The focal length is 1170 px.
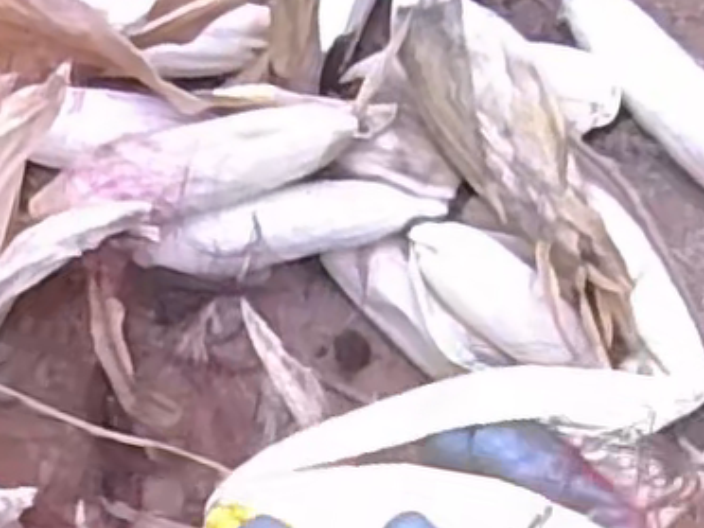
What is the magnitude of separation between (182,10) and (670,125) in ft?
1.12

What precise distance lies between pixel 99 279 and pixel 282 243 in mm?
123

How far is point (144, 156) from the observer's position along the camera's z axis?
0.75m

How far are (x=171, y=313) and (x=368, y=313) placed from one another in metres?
0.13

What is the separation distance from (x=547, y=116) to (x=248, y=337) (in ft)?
0.78

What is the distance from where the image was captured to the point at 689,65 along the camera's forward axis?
0.82m

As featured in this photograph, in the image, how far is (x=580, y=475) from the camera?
0.34 meters

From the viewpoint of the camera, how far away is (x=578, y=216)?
72.9 cm

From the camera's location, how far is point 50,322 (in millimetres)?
822

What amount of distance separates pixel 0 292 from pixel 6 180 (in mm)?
74

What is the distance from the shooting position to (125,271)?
77.9cm

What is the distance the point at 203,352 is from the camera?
764 mm

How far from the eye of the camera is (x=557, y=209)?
2.389 feet

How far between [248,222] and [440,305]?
0.446ft

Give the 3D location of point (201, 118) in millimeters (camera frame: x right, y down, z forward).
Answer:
(-102, -98, 774)

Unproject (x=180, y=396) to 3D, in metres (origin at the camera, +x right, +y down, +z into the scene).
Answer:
(-0.111, 0.085, 0.750)

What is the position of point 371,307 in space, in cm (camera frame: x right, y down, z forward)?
(1.2, 2.8, 77.9)

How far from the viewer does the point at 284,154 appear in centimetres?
74.9
